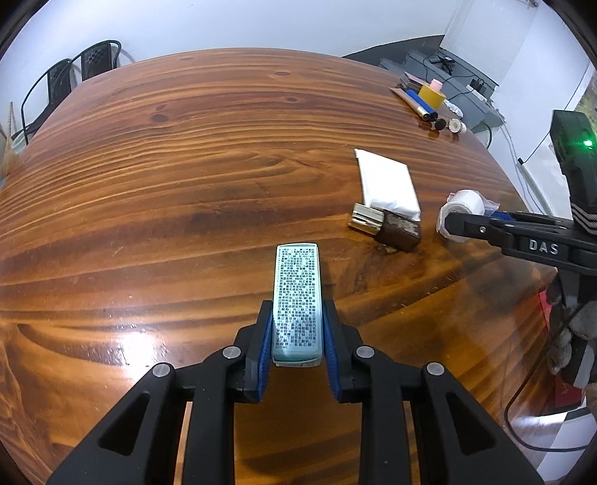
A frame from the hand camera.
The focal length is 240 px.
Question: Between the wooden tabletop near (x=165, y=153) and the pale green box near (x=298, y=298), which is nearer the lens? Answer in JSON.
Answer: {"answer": "pale green box"}

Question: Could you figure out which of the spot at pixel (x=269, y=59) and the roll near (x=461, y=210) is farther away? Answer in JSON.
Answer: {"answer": "spot at pixel (x=269, y=59)"}

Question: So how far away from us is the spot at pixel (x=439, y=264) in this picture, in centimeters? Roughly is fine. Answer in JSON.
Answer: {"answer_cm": 18}

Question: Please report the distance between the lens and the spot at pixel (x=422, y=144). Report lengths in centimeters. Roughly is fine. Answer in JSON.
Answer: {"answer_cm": 29}

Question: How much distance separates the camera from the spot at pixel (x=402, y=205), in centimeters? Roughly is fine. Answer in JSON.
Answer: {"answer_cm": 18}

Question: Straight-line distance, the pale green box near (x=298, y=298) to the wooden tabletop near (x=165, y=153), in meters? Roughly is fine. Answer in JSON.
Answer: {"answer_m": 0.19}

